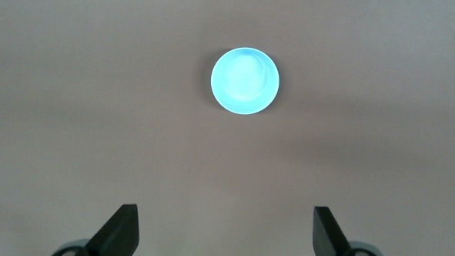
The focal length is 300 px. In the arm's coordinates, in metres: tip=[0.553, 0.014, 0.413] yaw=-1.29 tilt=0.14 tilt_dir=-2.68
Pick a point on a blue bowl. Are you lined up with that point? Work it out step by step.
Blue bowl: at (245, 74)
Going straight down, the gripper lands at: (234, 82)
Error right in the picture: about 0.020 m
Error up in the picture: about 0.014 m
Picture right, in the arm's axes = (cos(yaw), sin(yaw)) = (cos(-1.29), sin(-1.29)) = (0.277, -0.961)
Picture up, in the arm's axes = (-sin(yaw), cos(yaw)) = (0.961, 0.277)
Move = error right * picture right + error up * picture up = 0.020 * (0.277, -0.961) + 0.014 * (0.961, 0.277) = (0.019, -0.015) m
New position = tip + move = (0.553, 0.014) + (0.019, -0.015) = (0.572, -0.001) m
Distance to move = sqrt(0.019^2 + (-0.015)^2) = 0.024 m
Lined up (within 0.02 m)? 0.024 >= 0.02, so no
